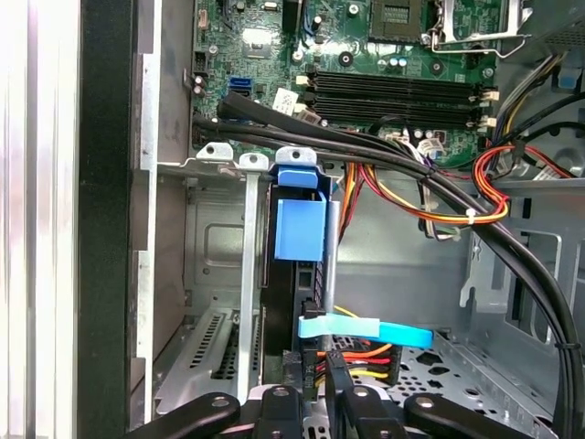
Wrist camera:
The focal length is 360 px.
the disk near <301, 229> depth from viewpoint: 15.6 centimetres
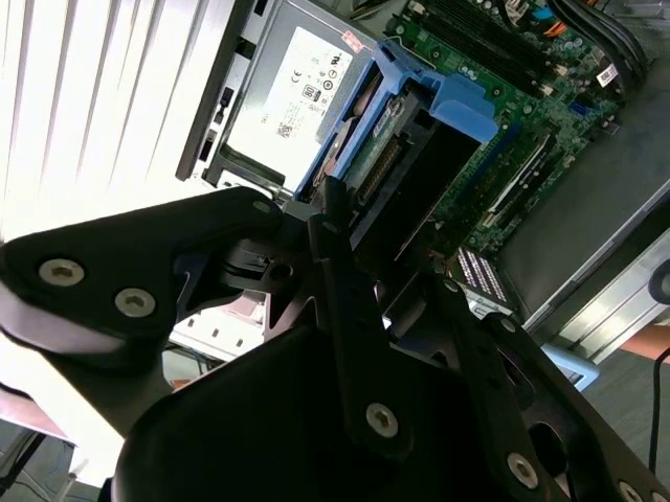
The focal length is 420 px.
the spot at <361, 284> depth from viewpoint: 9.4 centimetres
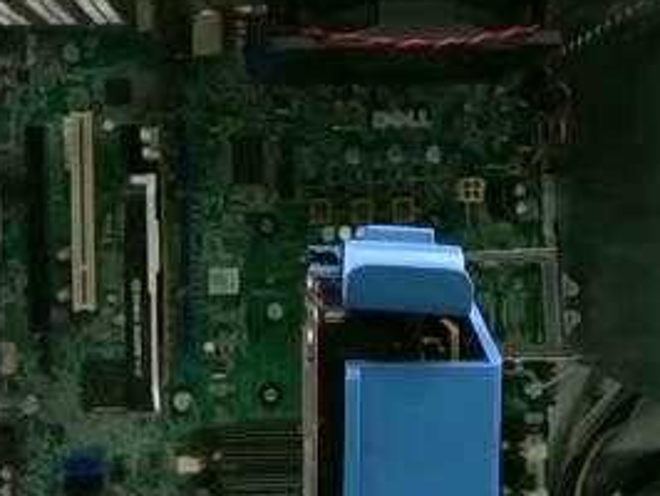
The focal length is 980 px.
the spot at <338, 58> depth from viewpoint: 32.0 centimetres
